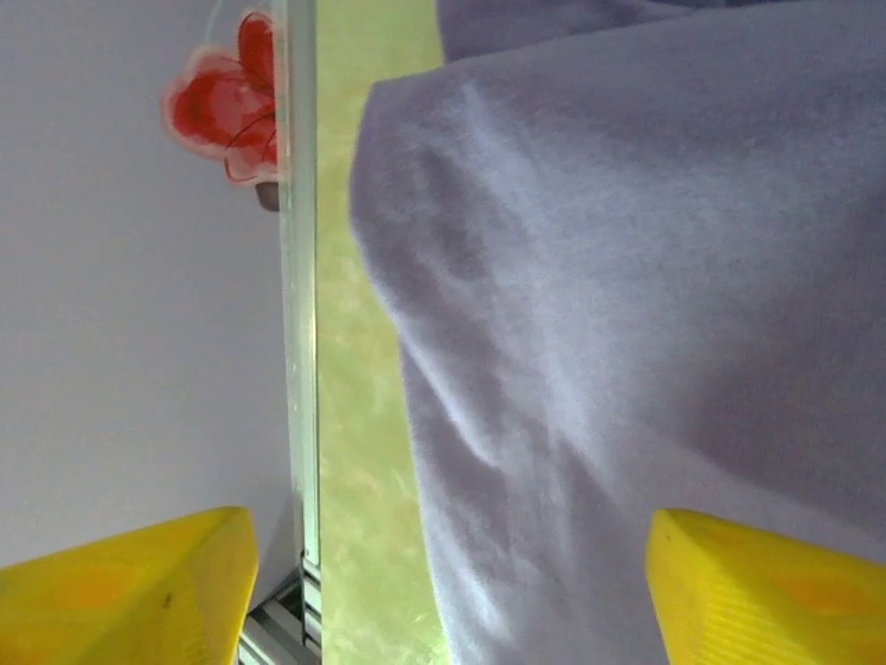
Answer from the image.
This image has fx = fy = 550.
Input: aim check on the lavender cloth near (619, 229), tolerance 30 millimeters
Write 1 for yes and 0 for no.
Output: 0
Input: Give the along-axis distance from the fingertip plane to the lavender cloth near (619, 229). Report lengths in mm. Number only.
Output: 52
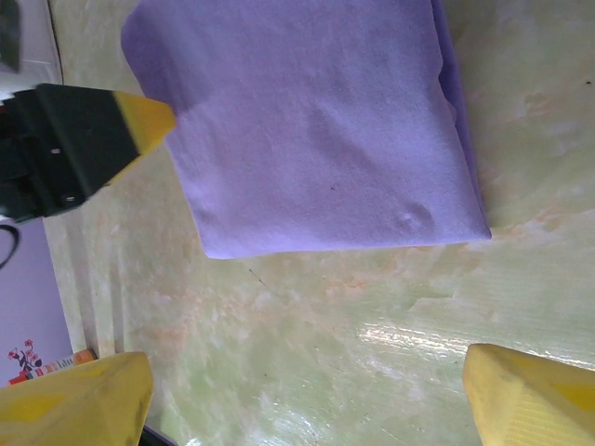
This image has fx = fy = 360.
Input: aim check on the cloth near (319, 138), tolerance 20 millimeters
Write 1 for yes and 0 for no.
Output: 0
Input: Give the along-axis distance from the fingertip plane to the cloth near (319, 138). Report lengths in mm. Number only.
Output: 123
